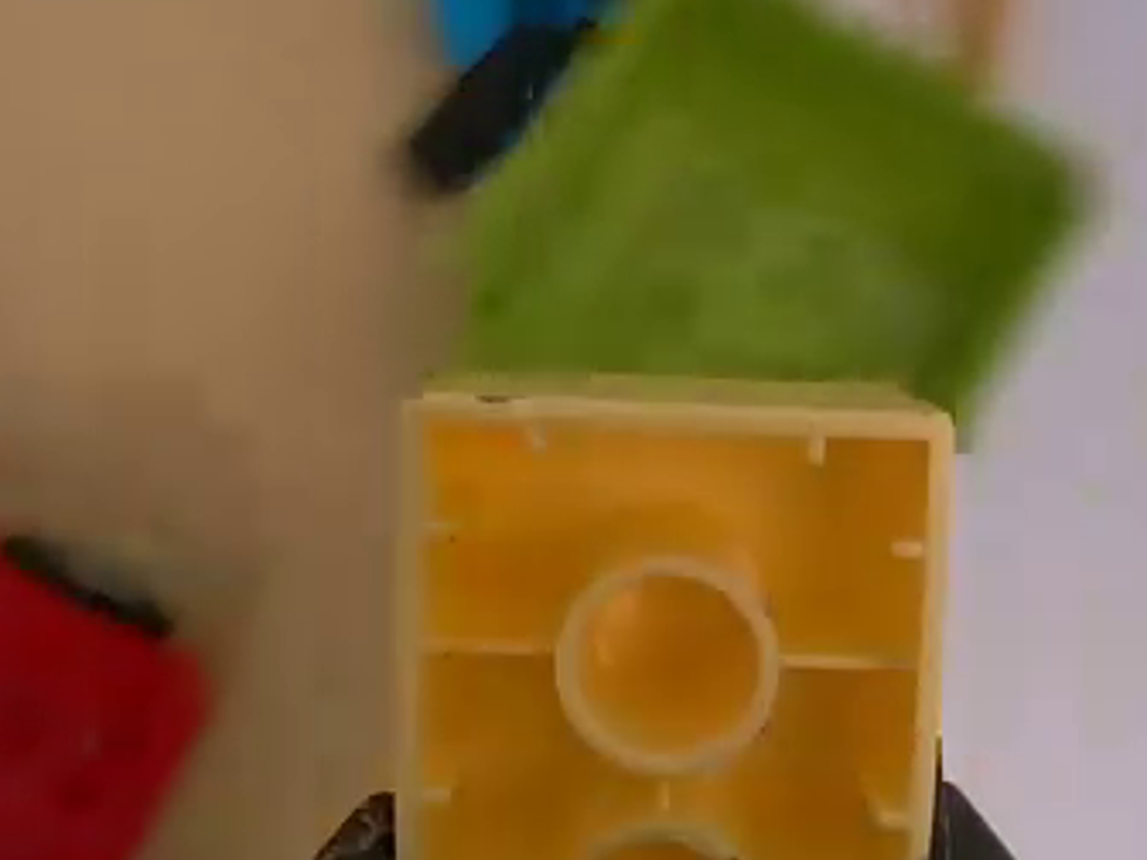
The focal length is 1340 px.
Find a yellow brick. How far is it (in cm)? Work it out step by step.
Position in the image: (670, 800)
Edge pixels: (398, 781), (934, 795)
Apparent span = sqrt((934 - 398)**2 + (795 - 781)**2) = 536 px
Physical span ~ 3.3 cm
Depth = focal length * physical span / apparent span = 1340 * 3.3 / 536 = 8.2 cm
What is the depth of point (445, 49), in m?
0.216
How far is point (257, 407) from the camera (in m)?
0.205
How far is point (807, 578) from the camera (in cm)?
8.5
